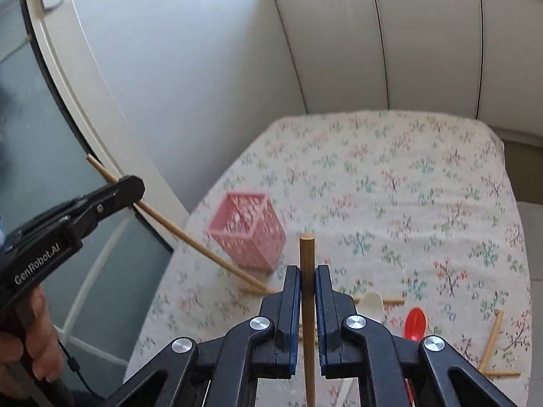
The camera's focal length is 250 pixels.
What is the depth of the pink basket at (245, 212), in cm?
38.7
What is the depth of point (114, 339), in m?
0.32
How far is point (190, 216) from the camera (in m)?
0.49
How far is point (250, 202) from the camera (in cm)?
36.8
